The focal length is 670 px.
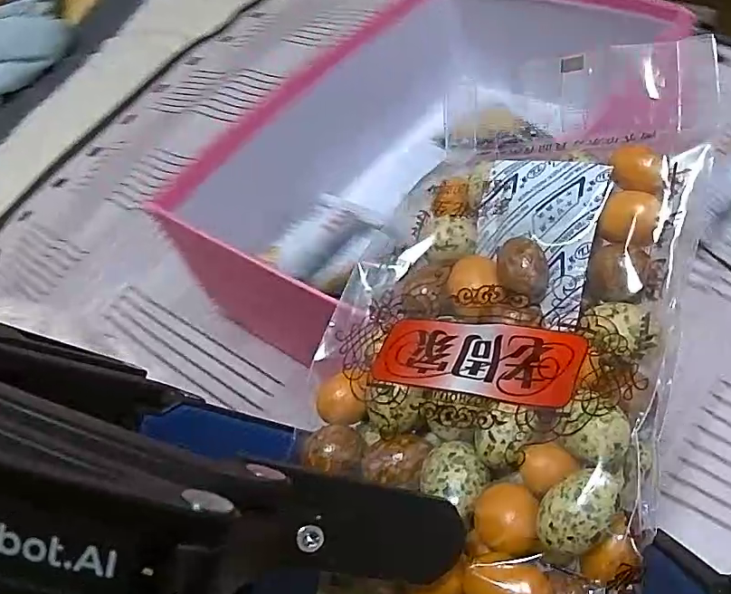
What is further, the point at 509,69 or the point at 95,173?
the point at 95,173

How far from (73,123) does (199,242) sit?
1.733 feet

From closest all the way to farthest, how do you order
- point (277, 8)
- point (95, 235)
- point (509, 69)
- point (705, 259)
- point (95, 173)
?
1. point (705, 259)
2. point (509, 69)
3. point (95, 235)
4. point (95, 173)
5. point (277, 8)

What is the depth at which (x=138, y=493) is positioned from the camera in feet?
0.260

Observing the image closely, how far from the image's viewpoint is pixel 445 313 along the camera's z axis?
6.13 inches

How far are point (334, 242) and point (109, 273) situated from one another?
0.199m

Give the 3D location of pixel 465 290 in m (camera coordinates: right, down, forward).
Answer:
(0.023, -0.002, 0.156)

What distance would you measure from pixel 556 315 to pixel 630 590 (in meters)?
0.060

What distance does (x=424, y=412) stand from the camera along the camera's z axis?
145mm

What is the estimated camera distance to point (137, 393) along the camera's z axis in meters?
0.161

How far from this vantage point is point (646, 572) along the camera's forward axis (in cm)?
10.7

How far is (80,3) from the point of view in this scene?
1025 millimetres

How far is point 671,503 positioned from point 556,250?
0.610 ft

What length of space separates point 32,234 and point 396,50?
15.92 inches

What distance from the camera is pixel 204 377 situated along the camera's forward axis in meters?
0.413

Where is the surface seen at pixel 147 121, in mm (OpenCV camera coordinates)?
(-234, -189, 678)

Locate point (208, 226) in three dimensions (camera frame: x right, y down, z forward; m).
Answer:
(-0.097, -0.044, 0.407)

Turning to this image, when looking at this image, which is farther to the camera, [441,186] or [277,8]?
[277,8]

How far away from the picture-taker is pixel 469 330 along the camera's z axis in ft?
0.487

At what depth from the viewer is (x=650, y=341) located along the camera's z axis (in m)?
0.130

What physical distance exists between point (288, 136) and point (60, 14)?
32.57 inches

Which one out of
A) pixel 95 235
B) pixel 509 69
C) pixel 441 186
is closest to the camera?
pixel 441 186

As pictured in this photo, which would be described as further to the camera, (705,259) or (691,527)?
(705,259)
